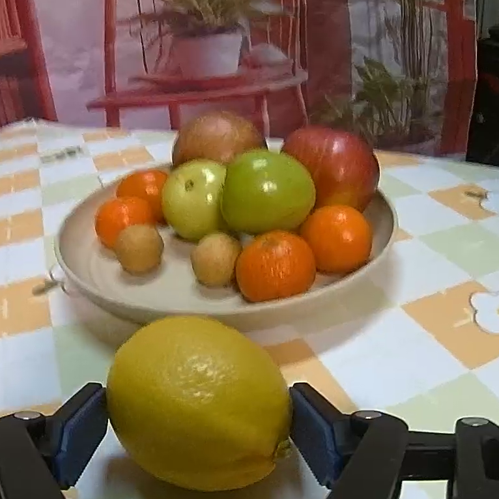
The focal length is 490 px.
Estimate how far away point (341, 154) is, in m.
0.253
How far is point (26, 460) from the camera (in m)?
0.076
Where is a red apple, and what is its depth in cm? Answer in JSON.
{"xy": [340, 161], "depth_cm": 25.2}
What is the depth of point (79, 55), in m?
0.825
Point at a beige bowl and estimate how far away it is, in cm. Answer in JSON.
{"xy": [170, 291], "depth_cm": 25.4}
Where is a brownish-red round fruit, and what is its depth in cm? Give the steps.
Location: (217, 135)
Endpoints: (176, 139), (262, 136)
Apparent span = √((262 - 176)² + (139 - 136)²) = 86 px
Physical span ≈ 5.7 cm
Depth = focal length × physical span / apparent span = 490 × 5.7 / 86 = 32.5 cm
